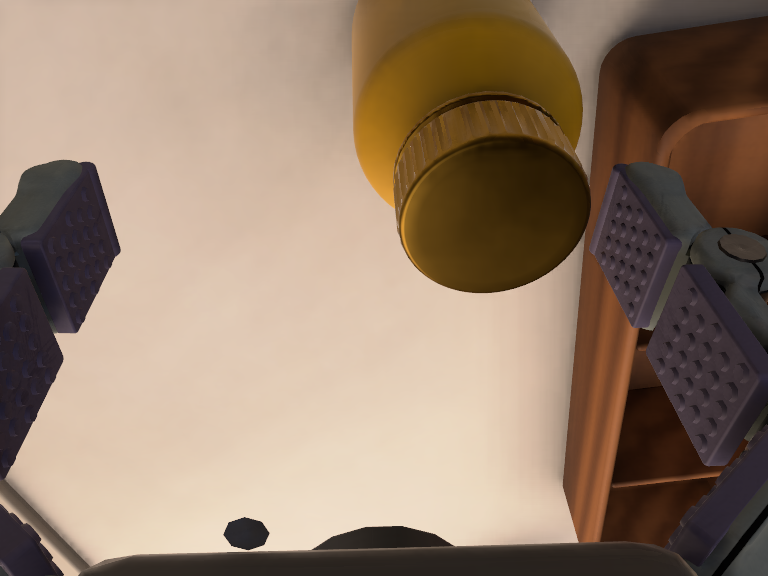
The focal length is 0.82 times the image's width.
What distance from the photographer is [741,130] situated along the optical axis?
0.215 meters

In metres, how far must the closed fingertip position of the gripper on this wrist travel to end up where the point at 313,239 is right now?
0.106

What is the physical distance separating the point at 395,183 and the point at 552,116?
0.107ft

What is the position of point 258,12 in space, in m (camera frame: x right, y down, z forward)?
(-0.037, -0.081, 0.187)

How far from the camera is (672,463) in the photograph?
0.894 ft

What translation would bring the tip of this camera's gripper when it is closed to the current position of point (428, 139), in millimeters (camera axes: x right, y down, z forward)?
(13, -9, -23)

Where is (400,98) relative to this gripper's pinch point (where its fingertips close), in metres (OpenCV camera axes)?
(0.009, -0.020, -0.010)

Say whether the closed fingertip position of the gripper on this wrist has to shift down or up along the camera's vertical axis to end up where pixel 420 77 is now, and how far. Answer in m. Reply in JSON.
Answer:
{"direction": "up", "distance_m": 0.024}

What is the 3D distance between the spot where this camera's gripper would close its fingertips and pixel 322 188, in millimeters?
92

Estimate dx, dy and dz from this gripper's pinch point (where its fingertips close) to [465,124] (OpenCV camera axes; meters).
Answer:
(0.020, -0.011, -0.027)

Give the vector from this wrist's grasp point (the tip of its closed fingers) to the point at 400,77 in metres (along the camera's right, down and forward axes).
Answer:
(0.009, -0.025, -0.010)

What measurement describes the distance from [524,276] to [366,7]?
0.087m

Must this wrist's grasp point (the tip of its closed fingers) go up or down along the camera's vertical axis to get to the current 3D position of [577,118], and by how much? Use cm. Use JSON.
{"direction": "up", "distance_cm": 1.9}

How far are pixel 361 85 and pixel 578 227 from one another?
5.6 centimetres

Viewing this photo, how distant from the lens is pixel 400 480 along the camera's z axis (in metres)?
0.355

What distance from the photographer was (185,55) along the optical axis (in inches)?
7.65

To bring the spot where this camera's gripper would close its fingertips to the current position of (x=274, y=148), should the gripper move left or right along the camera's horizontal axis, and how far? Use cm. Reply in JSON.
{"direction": "left", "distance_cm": 3.2}

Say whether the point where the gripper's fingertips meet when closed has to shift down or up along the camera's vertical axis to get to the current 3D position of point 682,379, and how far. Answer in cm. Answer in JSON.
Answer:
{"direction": "down", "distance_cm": 3.3}

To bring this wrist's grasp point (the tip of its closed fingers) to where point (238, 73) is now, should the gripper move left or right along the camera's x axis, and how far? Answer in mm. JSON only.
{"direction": "left", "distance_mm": 40}

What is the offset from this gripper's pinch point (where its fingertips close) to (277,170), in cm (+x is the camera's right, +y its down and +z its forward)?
(-3.2, -2.3, 8.3)
